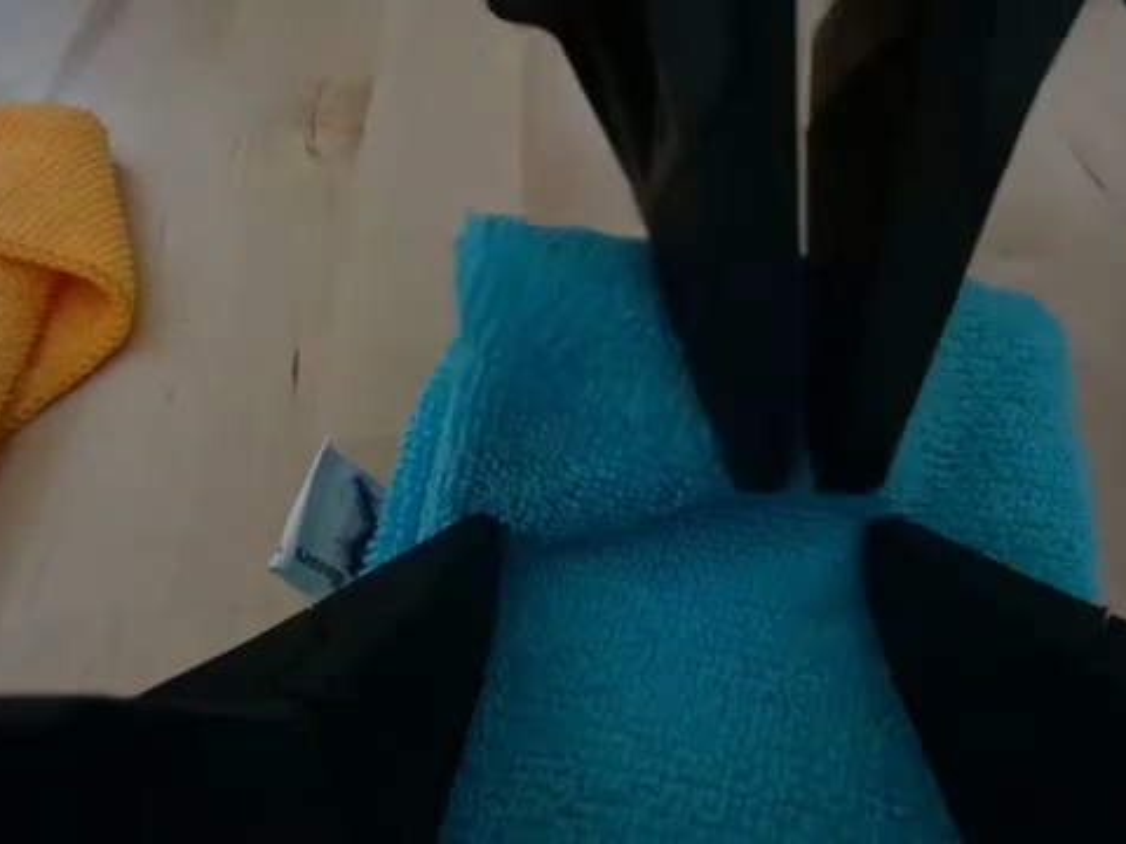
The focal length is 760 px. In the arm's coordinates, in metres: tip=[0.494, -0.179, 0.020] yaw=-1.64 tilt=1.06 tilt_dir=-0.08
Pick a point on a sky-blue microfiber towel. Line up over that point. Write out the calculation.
Sky-blue microfiber towel: at (693, 718)
Where the gripper would land: (697, 561)
Offset right in the image ~ -0.002 m
Offset up in the image ~ -0.024 m
Image right, in the arm's axes = (cos(yaw), sin(yaw)) = (cos(-1.64), sin(-1.64)) = (-0.069, -0.998)
Image up, in the arm's axes = (-sin(yaw), cos(yaw)) = (0.998, -0.069)
Move = offset right * image right + offset up * image up = -0.002 * (-0.069, -0.998) + (-0.024) * (0.998, -0.069) = (-0.024, 0.004) m
Goal = tip + move = (0.494, -0.179) + (-0.024, 0.004) = (0.470, -0.175) m
Distance to move = sqrt((-0.024)**2 + 0.004**2) = 0.024 m
Lined up before the move (within 0.02 m)? 0.024 >= 0.02, so no
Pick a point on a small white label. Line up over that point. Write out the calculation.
Small white label: at (331, 519)
Where the gripper would land: (697, 561)
Offset right in the image ~ -0.057 m
Offset up in the image ~ 0.010 m
Image right, in the arm's axes = (cos(yaw), sin(yaw)) = (cos(-1.64), sin(-1.64)) = (-0.069, -0.998)
Image up, in the arm's axes = (-sin(yaw), cos(yaw)) = (0.998, -0.069)
Move = offset right * image right + offset up * image up = -0.057 * (-0.069, -0.998) + 0.010 * (0.998, -0.069) = (0.014, 0.056) m
Goal = tip + move = (0.494, -0.179) + (0.014, 0.056) = (0.508, -0.123) m
Distance to move = sqrt(0.014**2 + 0.056**2) = 0.058 m
Lined up before the move (within 0.02 m)? 0.058 >= 0.02, so no
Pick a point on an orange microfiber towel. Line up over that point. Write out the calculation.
Orange microfiber towel: at (3, 282)
Where the gripper would land: (697, 561)
Offset right in the image ~ -0.125 m
Offset up in the image ~ 0.054 m
Image right, in the arm's axes = (cos(yaw), sin(yaw)) = (cos(-1.64), sin(-1.64)) = (-0.069, -0.998)
Image up, in the arm's axes = (-sin(yaw), cos(yaw)) = (0.998, -0.069)
Move = offset right * image right + offset up * image up = -0.125 * (-0.069, -0.998) + 0.054 * (0.998, -0.069) = (0.063, 0.121) m
Goal = tip + move = (0.494, -0.179) + (0.063, 0.121) = (0.557, -0.058) m
Distance to move = sqrt(0.063**2 + 0.121**2) = 0.136 m
Lined up before the move (within 0.02 m)? 0.136 >= 0.02, so no
